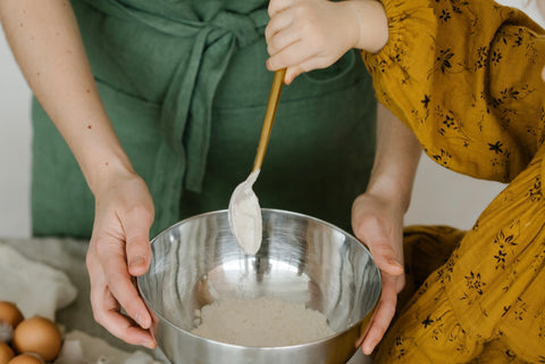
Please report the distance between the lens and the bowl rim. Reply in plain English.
I'd estimate 89.5 centimeters.
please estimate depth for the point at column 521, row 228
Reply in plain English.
101.6 centimeters from the camera.
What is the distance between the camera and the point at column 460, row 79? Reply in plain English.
Roughly 105.9 centimeters.
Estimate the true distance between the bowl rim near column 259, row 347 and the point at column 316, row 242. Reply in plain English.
It comes to 25.7 centimeters.
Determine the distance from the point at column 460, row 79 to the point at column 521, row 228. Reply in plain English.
The distance is about 17.6 centimeters.
